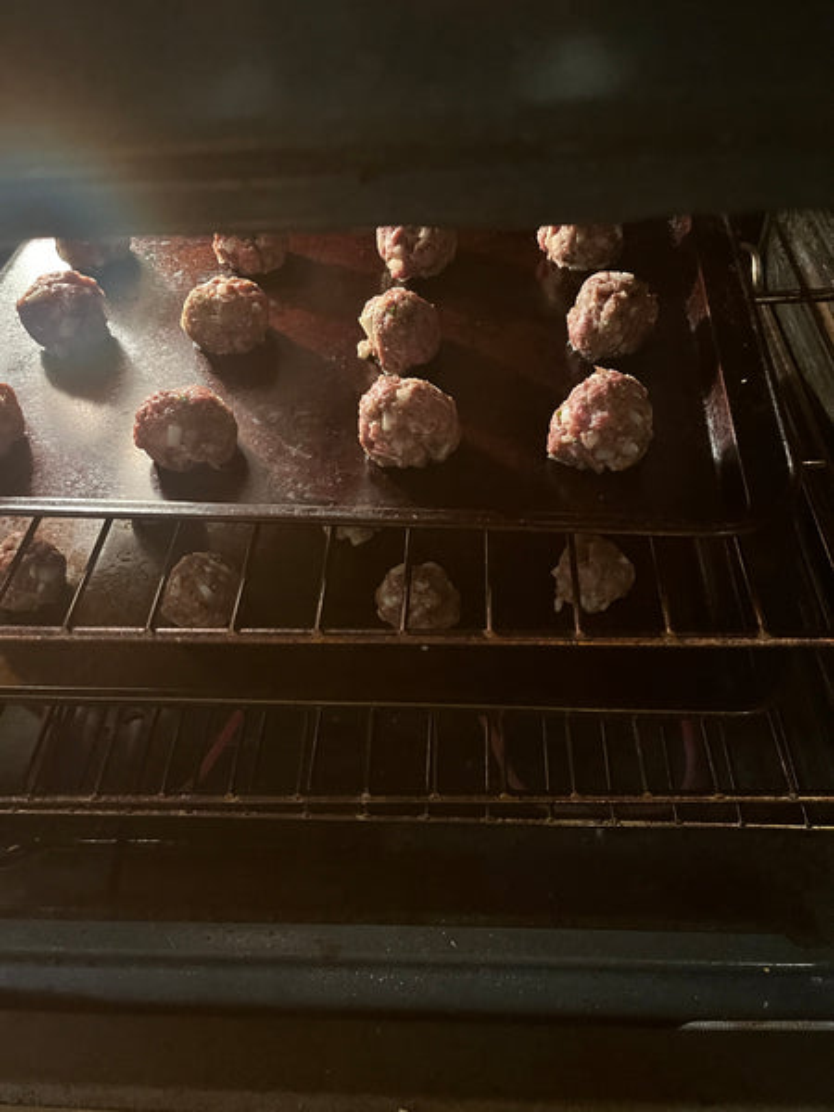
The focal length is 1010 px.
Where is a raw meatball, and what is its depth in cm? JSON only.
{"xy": [406, 423], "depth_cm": 44.4}
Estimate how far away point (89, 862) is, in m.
0.482
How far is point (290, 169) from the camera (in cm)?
19.5
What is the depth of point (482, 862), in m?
0.488
